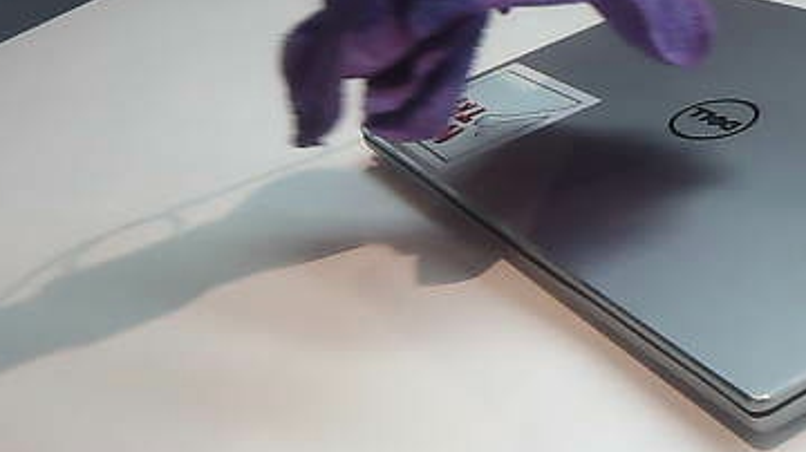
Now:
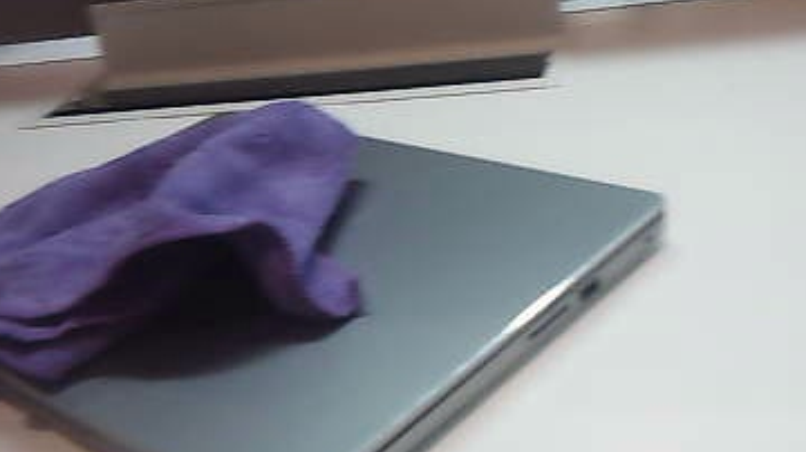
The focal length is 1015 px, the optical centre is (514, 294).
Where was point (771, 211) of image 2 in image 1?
out of view
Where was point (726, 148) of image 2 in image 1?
out of view
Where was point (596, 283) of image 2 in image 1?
out of view
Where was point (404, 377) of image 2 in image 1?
out of view
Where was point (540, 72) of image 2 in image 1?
out of view
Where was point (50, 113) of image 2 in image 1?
out of view
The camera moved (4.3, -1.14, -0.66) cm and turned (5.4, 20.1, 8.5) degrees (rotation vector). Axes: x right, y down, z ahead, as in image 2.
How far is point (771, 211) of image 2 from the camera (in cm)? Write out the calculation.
Same point in image 1: out of view, so can't triangulate
Estimated depth ≈ 45.8 cm
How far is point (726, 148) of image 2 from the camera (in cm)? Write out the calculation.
Same point in image 1: out of view, so can't triangulate
Estimated depth ≈ 52.4 cm
